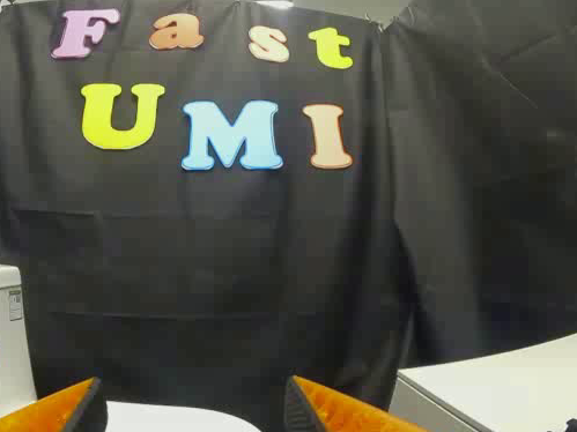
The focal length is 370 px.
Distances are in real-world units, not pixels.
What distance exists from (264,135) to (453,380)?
3.724 feet

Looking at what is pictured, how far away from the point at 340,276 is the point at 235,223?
1.394 feet

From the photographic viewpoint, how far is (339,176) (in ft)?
4.405

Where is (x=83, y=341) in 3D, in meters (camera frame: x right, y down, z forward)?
(-0.692, 0.515, 1.089)

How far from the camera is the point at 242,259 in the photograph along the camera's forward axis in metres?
1.242

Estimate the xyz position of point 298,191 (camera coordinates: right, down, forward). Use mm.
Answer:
(38, -99, 1311)

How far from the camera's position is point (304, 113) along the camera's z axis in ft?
4.480

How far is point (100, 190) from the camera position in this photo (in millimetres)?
1158

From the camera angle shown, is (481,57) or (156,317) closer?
(481,57)

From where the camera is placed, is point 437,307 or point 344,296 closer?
point 437,307

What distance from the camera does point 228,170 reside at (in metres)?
1.280

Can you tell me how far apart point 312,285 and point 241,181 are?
1.580ft

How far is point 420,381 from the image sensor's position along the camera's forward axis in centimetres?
39.2

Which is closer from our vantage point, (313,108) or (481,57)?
(481,57)

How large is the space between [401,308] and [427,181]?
0.490m

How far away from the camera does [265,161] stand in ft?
4.294

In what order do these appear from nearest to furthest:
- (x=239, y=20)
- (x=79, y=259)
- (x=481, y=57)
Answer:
(x=481, y=57)
(x=79, y=259)
(x=239, y=20)

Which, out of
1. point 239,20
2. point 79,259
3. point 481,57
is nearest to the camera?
point 481,57

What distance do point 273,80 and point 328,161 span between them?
1.410 feet

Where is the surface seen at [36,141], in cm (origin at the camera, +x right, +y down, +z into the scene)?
(-88.5, -31.6, 108.4)

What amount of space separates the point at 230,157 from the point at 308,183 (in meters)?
0.292

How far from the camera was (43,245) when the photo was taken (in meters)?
1.071

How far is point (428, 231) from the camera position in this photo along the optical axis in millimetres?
1104
